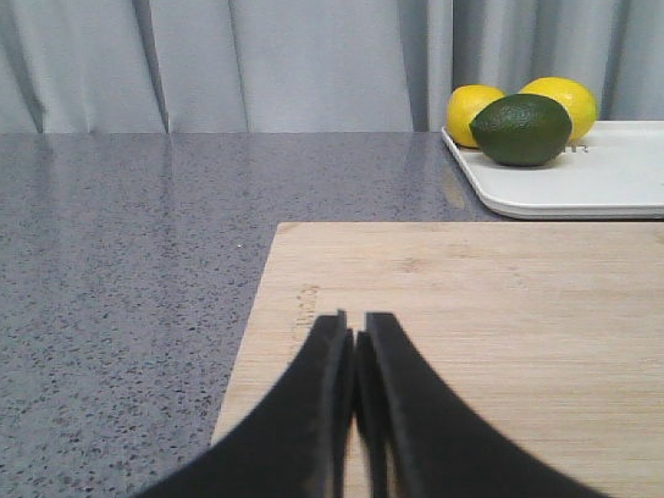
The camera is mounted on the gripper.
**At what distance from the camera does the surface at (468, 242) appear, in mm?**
355 millimetres

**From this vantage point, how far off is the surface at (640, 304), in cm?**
28.6 centimetres

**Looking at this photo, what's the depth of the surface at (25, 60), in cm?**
65.2 centimetres

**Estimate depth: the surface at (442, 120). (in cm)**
67.6 centimetres

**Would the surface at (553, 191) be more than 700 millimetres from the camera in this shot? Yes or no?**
No

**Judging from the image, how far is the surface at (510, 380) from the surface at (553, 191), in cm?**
28.1 centimetres

